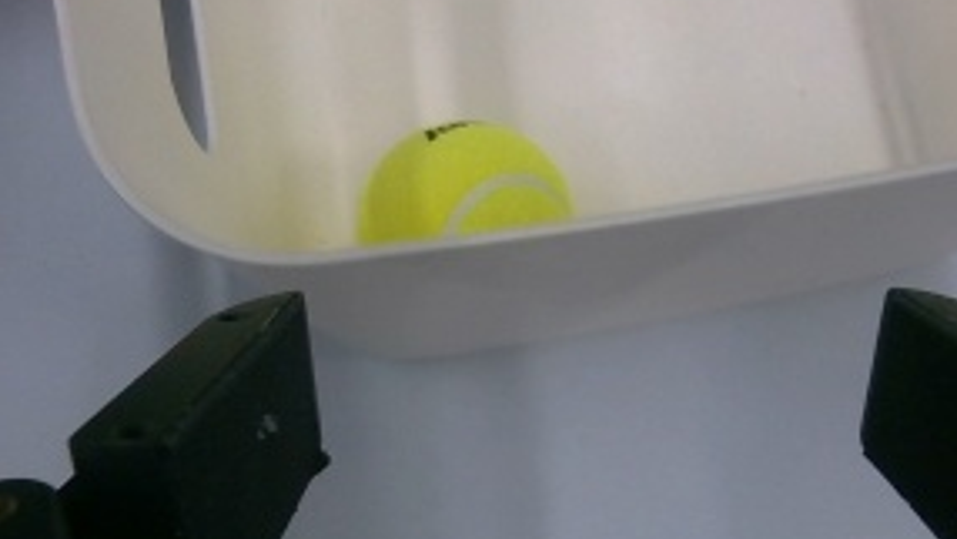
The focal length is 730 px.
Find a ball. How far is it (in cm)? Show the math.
Location: (463, 182)
Edge pixels: (365, 189), (557, 168)
Span in pixels = sqrt((557 - 365)^2 + (189 - 168)^2) = 193 px
Physical span: about 5.6 cm
Distance = focal length * physical span / span in pixels = 730 * 5.6 / 193 = 21.2 cm
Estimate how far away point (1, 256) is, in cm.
25.7
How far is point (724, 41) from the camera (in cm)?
28.1
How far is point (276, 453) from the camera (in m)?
0.088
